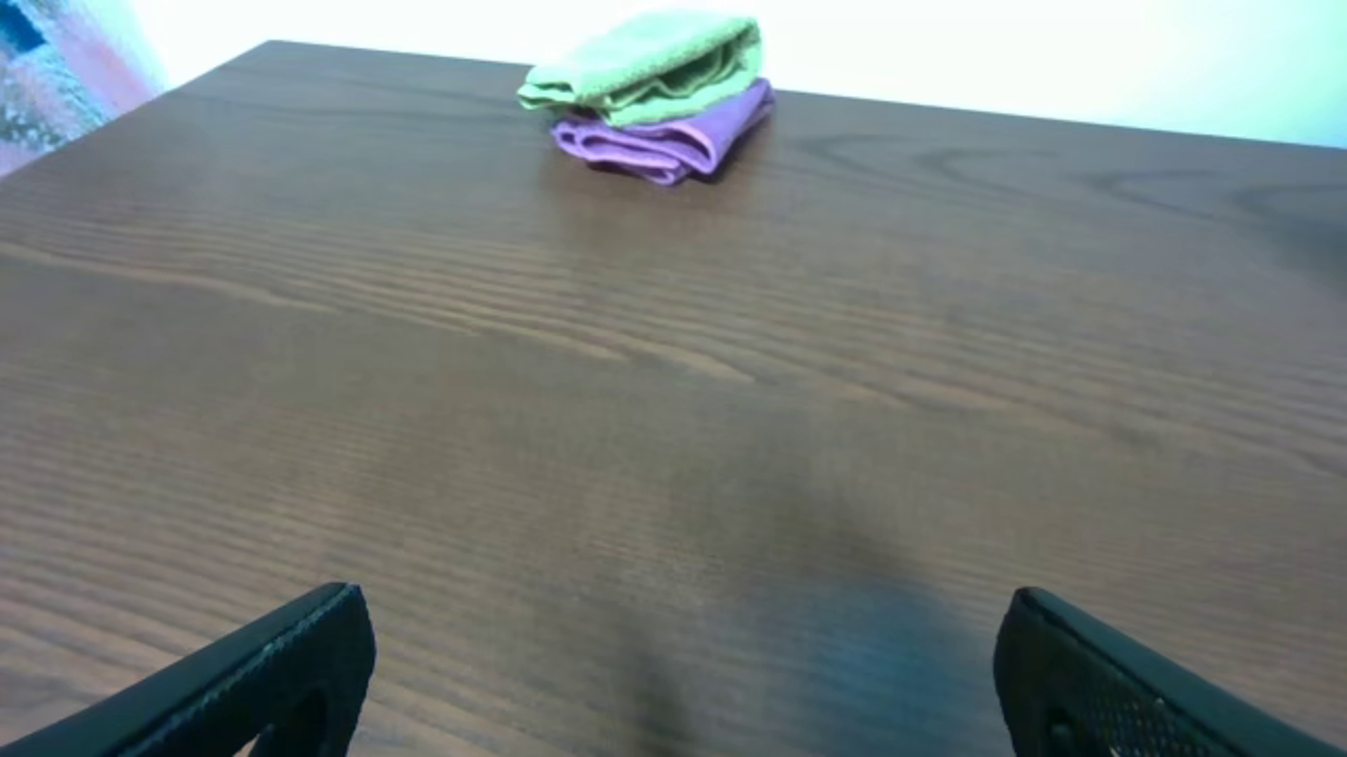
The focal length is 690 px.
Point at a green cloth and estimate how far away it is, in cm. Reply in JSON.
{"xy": [676, 62], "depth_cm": 44.0}
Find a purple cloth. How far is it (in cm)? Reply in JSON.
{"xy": [661, 150], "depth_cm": 43.9}
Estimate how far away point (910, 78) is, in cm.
56.3
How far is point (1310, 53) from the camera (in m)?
0.492
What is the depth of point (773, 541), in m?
0.263
